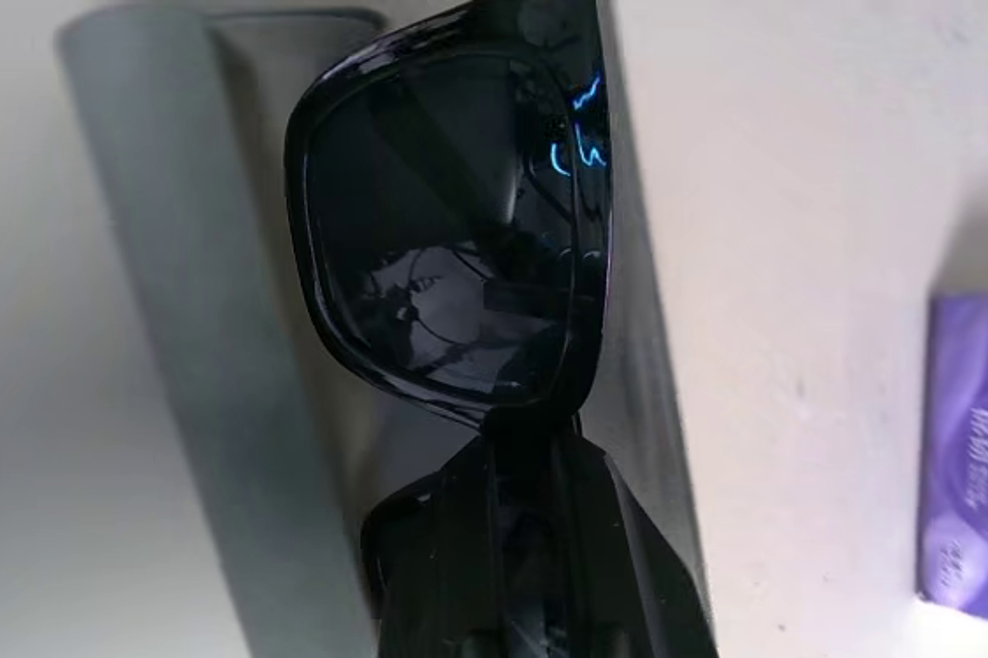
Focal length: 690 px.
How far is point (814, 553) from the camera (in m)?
0.243
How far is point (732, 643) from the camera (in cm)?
22.8
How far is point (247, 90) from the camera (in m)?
0.147
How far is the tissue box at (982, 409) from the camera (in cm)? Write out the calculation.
True span ≈ 11.6 cm
Edge pixels: (982, 294), (982, 616)
Apparent span = 616 - 294 = 322 px
Depth = focal length · true span / apparent span = 690 · 11.6 / 322 = 24.9 cm
